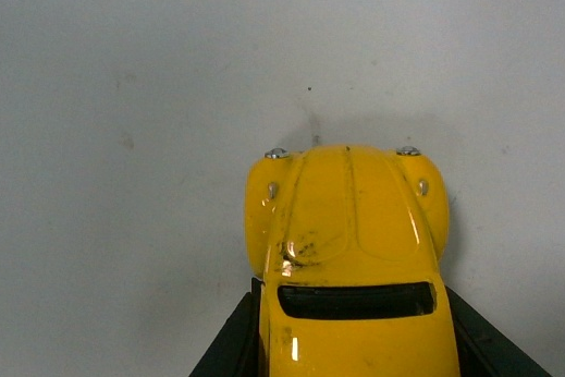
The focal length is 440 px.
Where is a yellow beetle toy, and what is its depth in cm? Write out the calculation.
Location: (352, 308)
Endpoints: (259, 308), (447, 300)
Size in pixels = sqrt((447 - 259)^2 + (308 - 300)^2) = 188 px
Actual size ≈ 3.6 cm
Distance from the camera = focal length * actual size / size in pixels = 440 * 3.6 / 188 = 8.4 cm
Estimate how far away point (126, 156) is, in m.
0.12
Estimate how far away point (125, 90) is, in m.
0.13
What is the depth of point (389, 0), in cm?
13.8
